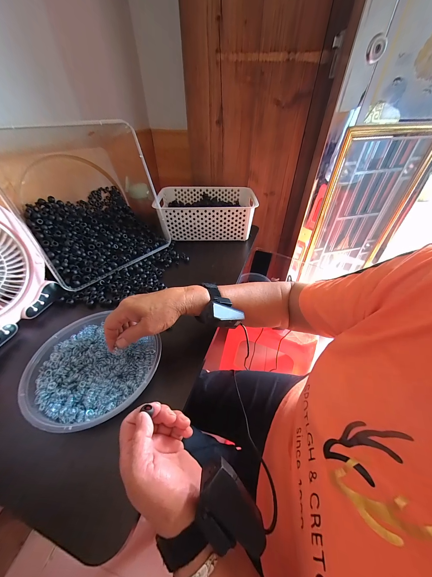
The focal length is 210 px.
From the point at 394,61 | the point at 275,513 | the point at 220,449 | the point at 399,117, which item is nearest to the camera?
the point at 275,513

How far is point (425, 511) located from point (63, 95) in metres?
1.031

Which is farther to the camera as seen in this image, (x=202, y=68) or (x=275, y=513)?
(x=202, y=68)

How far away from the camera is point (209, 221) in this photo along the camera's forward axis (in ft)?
1.990

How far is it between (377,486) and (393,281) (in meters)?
0.177

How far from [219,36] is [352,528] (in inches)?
34.20

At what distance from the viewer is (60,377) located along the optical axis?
0.297 m

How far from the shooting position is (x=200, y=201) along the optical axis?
74.9cm

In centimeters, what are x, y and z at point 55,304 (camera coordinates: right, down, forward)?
(-34.6, 3.5, 44.6)

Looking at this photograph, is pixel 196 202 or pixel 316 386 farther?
pixel 196 202

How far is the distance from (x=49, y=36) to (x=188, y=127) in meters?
0.373

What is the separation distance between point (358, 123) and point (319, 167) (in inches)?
5.00

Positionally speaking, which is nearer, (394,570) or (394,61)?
(394,570)

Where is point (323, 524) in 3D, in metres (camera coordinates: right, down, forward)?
(0.088, 0.193, 0.169)

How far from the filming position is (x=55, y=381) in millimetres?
292

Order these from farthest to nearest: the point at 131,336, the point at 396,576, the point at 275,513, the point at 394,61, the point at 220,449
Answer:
the point at 394,61
the point at 220,449
the point at 131,336
the point at 275,513
the point at 396,576

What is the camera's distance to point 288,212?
2.869 ft

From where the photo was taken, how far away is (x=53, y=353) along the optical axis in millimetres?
319

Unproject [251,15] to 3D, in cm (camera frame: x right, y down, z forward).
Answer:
(7.8, -60.4, 45.6)

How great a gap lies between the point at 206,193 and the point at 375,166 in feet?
1.868

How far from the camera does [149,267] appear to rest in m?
0.541

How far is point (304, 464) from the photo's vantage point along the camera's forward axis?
213 millimetres

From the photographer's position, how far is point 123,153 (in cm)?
67.5
